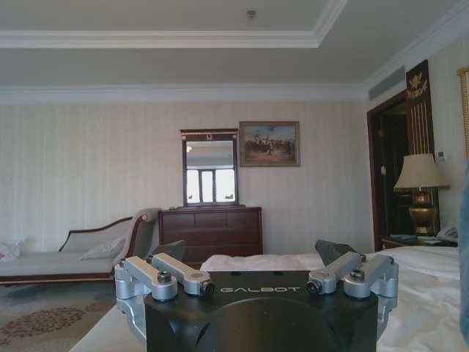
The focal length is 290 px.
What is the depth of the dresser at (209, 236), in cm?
321.3
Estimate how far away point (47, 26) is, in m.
2.592
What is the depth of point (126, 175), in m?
3.690
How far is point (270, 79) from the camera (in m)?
3.704
